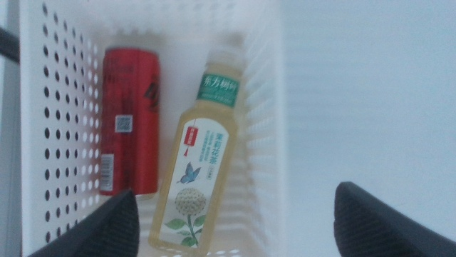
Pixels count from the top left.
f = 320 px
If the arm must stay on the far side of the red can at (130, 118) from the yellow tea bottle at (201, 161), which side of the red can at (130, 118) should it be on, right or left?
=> Left.
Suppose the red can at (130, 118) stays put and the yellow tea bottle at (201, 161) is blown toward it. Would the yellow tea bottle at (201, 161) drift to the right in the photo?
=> No.
